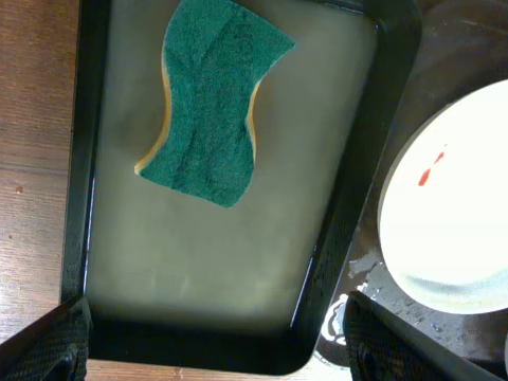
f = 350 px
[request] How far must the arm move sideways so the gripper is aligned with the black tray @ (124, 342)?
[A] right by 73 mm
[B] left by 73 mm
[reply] [B]
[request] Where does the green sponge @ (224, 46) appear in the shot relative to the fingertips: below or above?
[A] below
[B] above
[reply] [B]
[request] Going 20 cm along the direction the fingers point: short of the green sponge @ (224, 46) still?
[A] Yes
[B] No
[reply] [B]
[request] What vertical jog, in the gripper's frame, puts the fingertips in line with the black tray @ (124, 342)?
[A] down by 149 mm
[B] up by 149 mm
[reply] [A]
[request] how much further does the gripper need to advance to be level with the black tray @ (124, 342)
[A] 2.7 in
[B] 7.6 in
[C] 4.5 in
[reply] [C]
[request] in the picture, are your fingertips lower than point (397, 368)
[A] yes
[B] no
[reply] [B]
